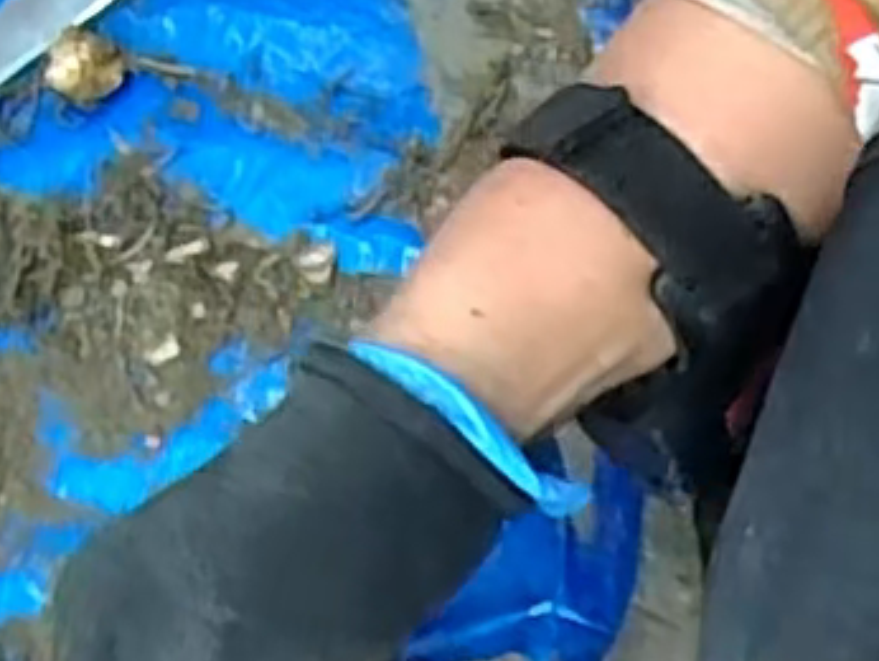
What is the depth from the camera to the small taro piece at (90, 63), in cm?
48.2
